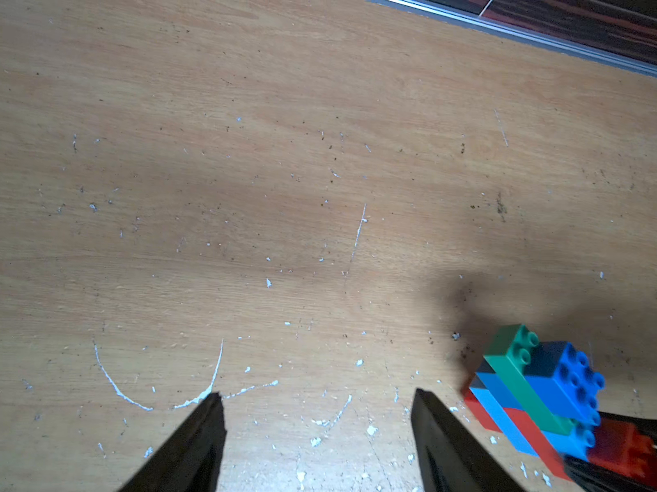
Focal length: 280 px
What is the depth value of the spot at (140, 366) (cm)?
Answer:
approx. 21.3 centimeters
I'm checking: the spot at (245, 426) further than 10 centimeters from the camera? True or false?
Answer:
true
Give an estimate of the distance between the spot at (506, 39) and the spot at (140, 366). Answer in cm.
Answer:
approx. 57.9 centimeters
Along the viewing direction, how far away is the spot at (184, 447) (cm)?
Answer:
approx. 7.5 centimeters
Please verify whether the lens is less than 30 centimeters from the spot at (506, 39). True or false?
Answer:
false
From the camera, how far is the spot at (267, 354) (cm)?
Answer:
approx. 23.7 centimeters
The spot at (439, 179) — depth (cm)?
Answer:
approx. 32.2 centimeters
